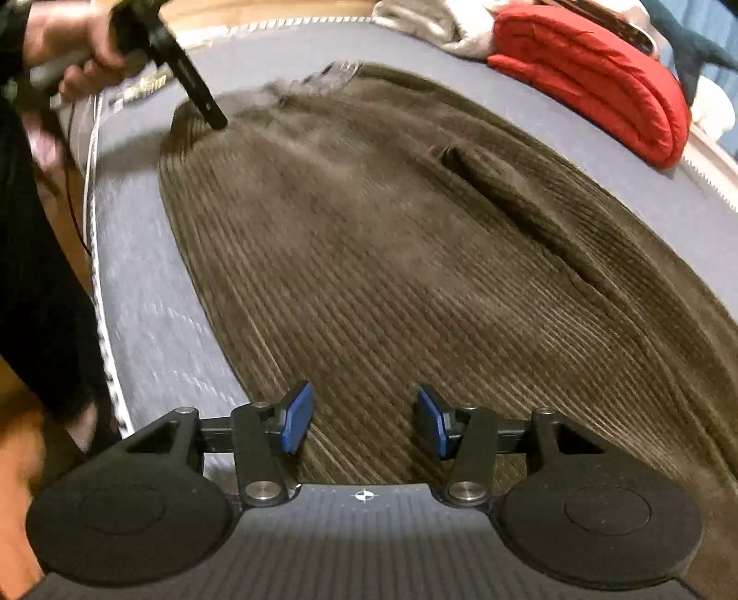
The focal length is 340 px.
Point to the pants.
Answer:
[392,258]

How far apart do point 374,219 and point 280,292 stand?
0.093m

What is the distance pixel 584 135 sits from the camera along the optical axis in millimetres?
598

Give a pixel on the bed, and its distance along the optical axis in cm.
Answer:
[147, 314], 21.2 cm

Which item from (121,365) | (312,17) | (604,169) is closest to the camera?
(121,365)

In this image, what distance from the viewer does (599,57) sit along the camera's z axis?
0.506 m

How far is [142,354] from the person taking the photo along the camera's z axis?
0.640ft

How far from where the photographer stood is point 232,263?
0.225m

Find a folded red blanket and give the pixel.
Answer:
[599,83]

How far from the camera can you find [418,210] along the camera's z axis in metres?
0.267

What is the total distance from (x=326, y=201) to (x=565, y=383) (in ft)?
0.710

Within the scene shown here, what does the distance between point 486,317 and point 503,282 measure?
0.038m

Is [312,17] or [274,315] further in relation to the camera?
[312,17]

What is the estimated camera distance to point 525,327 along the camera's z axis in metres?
0.204

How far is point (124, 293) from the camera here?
0.717 feet

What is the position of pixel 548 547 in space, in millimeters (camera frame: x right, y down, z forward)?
(30, 39, 41)

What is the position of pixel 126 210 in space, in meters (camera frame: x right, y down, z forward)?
(-0.240, -0.100, 0.273)

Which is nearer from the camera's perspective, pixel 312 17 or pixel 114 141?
pixel 114 141

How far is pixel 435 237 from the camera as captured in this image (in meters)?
0.250

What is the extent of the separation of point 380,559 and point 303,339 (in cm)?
15.7
